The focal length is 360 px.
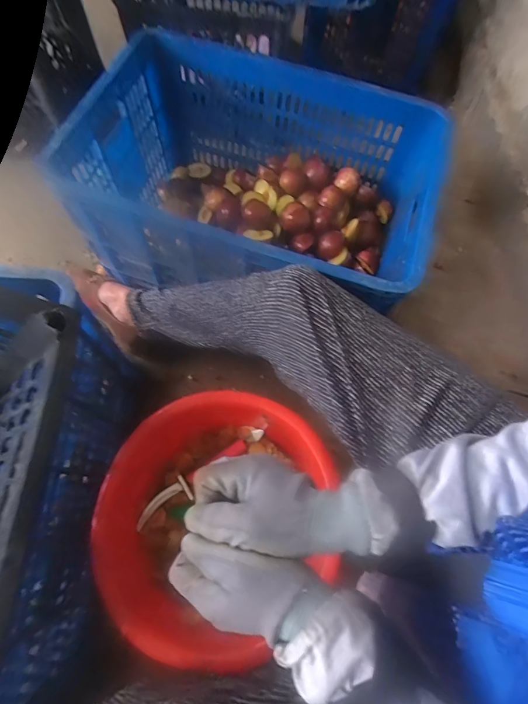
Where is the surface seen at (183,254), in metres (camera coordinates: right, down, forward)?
(-0.124, -0.149, 0.556)

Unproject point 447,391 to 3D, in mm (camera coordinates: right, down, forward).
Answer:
(190, 41, 376)

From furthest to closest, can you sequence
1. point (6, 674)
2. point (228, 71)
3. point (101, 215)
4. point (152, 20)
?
point (152, 20)
point (228, 71)
point (101, 215)
point (6, 674)

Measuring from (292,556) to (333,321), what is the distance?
240mm

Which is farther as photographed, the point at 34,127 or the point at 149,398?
the point at 34,127

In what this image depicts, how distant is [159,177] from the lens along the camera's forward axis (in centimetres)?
79.5

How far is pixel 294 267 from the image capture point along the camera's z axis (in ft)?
1.41

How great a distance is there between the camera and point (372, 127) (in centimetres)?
63.2

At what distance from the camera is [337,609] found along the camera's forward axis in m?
0.23

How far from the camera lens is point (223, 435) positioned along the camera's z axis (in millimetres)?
545

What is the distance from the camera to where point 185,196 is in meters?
0.79

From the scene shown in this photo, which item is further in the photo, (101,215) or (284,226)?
(284,226)

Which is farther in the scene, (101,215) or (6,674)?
(101,215)

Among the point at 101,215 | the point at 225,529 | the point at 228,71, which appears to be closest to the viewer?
the point at 225,529

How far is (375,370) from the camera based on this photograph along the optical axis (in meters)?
0.39

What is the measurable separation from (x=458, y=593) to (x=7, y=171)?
1.08 meters

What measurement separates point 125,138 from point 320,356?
1.812 feet

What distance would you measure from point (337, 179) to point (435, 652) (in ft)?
2.37

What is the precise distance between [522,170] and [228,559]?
917 mm

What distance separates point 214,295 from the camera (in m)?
0.53

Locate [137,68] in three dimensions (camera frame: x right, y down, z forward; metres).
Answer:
(-0.216, -0.484, 0.619)

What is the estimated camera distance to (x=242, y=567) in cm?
23.7

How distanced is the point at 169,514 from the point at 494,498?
0.40 meters
